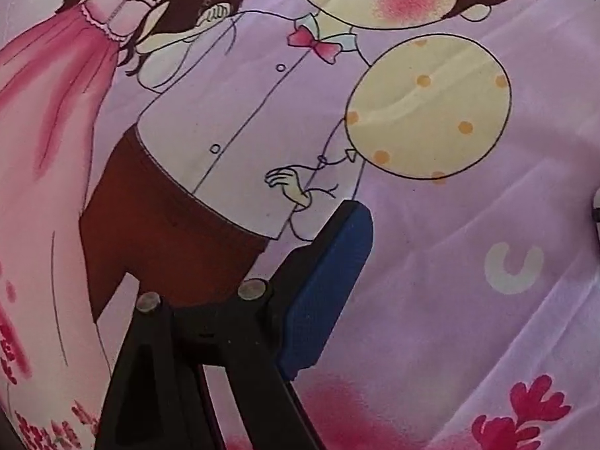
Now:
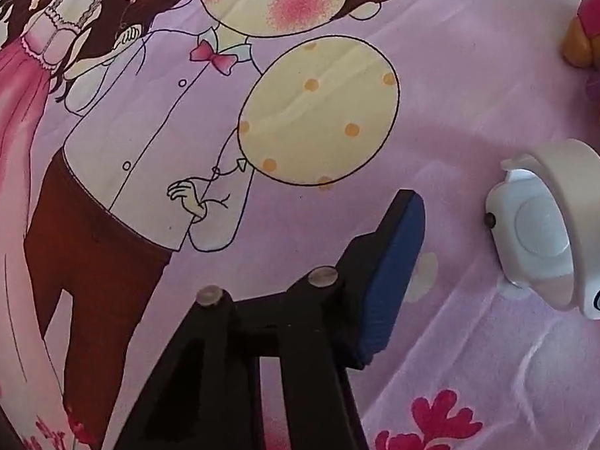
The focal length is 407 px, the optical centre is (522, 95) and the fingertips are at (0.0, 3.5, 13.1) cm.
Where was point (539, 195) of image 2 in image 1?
out of view
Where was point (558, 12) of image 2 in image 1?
out of view
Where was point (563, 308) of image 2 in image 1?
out of view
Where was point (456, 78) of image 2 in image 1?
[563, 84]
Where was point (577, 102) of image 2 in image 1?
out of view
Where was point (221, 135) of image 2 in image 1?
[327, 124]
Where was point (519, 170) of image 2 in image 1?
out of view
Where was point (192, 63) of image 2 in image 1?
[291, 48]
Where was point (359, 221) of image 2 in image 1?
[472, 217]
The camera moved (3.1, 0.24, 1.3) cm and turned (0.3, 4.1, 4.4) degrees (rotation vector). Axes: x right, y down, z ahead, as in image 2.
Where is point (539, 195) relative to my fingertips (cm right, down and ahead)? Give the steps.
Match in image 1: out of view, so can't triangulate
Depth by eye ~ 13.7 cm
Right of the camera = (x - centre x) * depth / focal length = (539 - 522) * 13.7 / 407 = 0.6 cm
Down from the camera = (y - centre y) * depth / focal length = (195 - 95) * 13.7 / 407 = 3.4 cm
Offset = (right, down, depth) - fingertips = (0.6, 3.4, 13.7) - (0.0, 3.5, 13.1) = (0.6, -0.1, 0.6) cm
Would the fingertips close on that exact spot? maybe
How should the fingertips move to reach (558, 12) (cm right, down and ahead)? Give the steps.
Match in image 1: out of view, so can't triangulate
Depth by eye ~ 19.3 cm
Right of the camera = (x - centre x) * depth / focal length = (558 - 522) * 19.3 / 407 = 1.7 cm
Down from the camera = (y - centre y) * depth / focal length = (12 - 95) * 19.3 / 407 = -3.9 cm
Offset = (right, down, depth) - fingertips = (1.7, -3.9, 19.3) - (0.0, 3.5, 13.1) = (1.7, -7.4, 6.2) cm
Would the fingertips close on that exact spot? no
